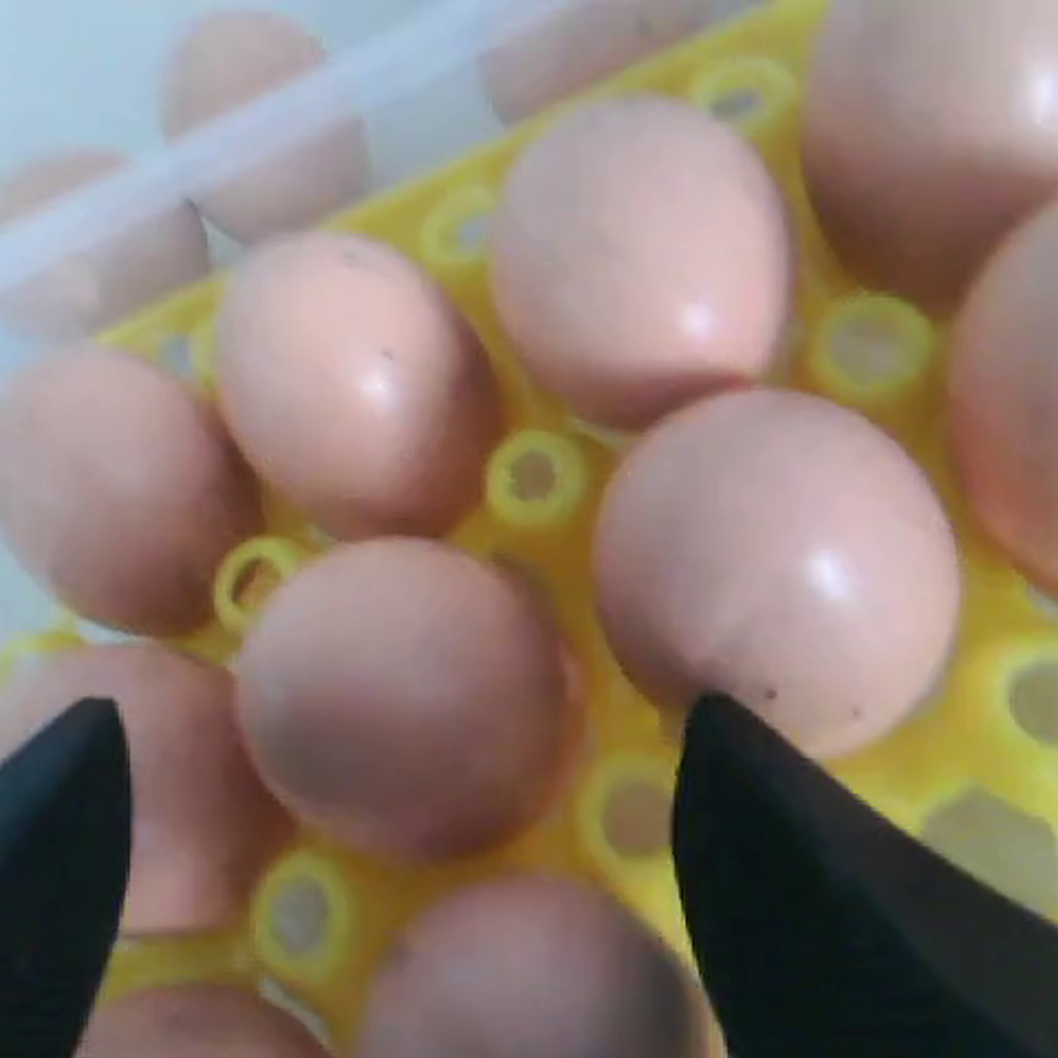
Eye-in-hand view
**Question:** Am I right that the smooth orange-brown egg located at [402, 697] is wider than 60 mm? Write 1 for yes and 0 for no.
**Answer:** 0

